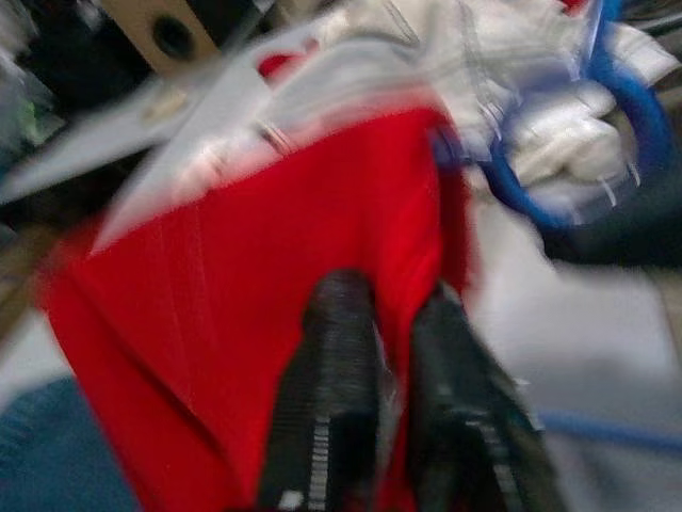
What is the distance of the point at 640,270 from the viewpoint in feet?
0.353

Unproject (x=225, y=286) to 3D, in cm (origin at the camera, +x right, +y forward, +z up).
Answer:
(-3.3, 12.1, -0.8)

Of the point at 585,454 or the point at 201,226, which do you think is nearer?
the point at 201,226

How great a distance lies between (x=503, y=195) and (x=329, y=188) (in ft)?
0.146

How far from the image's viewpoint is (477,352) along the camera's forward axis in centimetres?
6.2

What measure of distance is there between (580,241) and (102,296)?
0.467 feet

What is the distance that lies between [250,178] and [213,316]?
0.042 metres

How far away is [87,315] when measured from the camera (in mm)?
144

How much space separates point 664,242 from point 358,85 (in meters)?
0.275

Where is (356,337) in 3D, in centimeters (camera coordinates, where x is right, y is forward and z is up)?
(0.2, 6.5, -1.2)

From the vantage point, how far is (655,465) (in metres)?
0.206

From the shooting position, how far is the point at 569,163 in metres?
0.336

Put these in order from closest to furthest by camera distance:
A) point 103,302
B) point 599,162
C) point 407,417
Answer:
1. point 407,417
2. point 103,302
3. point 599,162

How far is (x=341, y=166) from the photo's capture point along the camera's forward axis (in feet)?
0.332

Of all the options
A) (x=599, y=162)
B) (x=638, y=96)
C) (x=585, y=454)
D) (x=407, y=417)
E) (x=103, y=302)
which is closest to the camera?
(x=407, y=417)

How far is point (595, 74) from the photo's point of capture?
0.103 metres

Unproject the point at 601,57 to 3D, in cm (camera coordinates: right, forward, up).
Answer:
(6.2, 10.3, 4.8)

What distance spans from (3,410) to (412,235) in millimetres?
344

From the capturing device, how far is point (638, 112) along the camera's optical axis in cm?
10.5

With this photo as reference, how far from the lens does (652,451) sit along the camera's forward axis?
209mm

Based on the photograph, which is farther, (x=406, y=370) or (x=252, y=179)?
(x=252, y=179)

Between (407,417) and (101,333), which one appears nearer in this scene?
(407,417)

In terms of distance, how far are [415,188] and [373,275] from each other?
0.019 meters
